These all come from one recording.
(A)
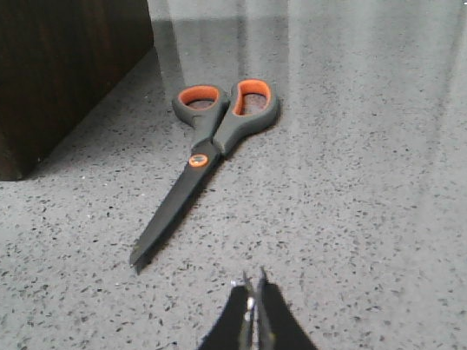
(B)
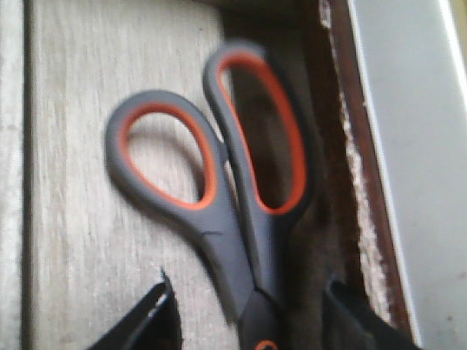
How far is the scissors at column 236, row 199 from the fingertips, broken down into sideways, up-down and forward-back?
0.3 in to the left, 0.5 in up, 2.2 in forward
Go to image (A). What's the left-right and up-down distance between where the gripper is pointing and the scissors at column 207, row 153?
1.2 in to the left, 0.1 in up
